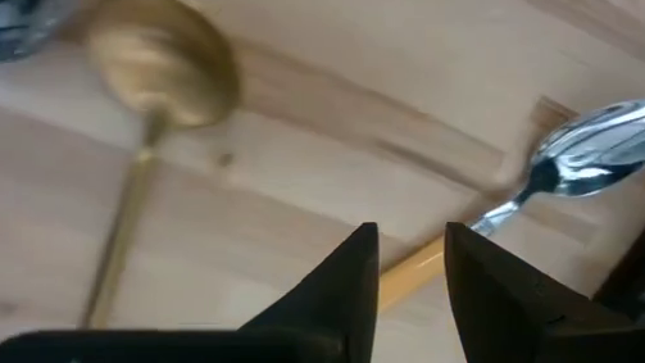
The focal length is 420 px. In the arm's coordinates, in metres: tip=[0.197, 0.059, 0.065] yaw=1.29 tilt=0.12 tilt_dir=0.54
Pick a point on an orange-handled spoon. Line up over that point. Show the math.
Orange-handled spoon: at (576, 176)
Where the gripper would land: (392, 142)
Error right in the picture ≈ 0.081 m
Error up in the picture ≈ -0.016 m
Picture right, in the arm's axes = (cos(yaw), sin(yaw)) = (cos(1.29), sin(1.29)) = (0.277, 0.961)
Picture up, in the arm's axes = (-sin(yaw), cos(yaw)) = (-0.961, 0.277)
Move = error right × picture right + error up × picture up = 0.081 × (0.277, 0.961) + (-0.016) × (-0.961, 0.277) = (0.038, 0.073) m
Target = tip + move = (0.197, 0.059) + (0.038, 0.073) = (0.235, 0.132) m
Length of the move = √(0.038² + 0.073²) = 0.082 m
Lined up before moving (within 0.02 m)? 0.082 ≥ 0.02, so no
